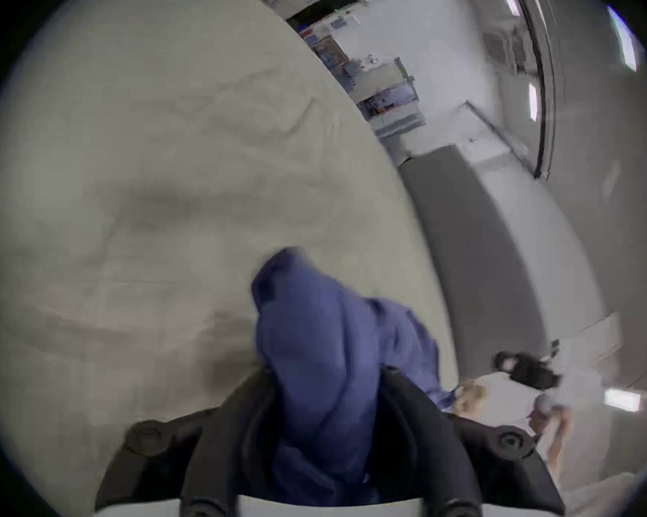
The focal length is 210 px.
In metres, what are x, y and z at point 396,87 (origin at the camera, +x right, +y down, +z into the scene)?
(2.371, -5.854, 5.424)

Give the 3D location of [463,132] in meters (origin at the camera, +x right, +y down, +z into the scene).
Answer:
(5.489, -5.137, 6.322)

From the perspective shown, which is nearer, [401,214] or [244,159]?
[244,159]

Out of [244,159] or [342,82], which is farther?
[342,82]

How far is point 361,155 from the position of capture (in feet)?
2.065

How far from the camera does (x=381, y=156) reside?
1063 millimetres

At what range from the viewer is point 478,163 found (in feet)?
19.934

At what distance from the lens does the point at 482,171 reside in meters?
6.308

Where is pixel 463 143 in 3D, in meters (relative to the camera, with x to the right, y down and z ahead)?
(5.509, -4.701, 6.531)

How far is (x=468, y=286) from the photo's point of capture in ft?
2.871

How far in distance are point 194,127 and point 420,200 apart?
52.09 inches

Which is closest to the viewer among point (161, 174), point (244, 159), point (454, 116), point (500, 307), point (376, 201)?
point (161, 174)

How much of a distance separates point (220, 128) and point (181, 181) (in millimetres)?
82

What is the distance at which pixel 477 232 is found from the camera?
0.914 metres

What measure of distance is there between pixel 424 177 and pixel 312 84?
1010mm

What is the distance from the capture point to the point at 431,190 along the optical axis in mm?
1189

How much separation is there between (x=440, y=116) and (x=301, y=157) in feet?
28.650

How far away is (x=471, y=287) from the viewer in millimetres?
864

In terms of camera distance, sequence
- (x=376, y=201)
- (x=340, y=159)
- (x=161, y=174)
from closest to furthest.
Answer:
1. (x=161, y=174)
2. (x=340, y=159)
3. (x=376, y=201)

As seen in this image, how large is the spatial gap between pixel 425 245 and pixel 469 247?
24.0 cm

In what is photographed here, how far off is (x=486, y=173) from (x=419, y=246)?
841.6 cm

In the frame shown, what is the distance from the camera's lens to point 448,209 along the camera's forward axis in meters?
1.071

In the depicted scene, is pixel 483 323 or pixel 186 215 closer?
pixel 186 215
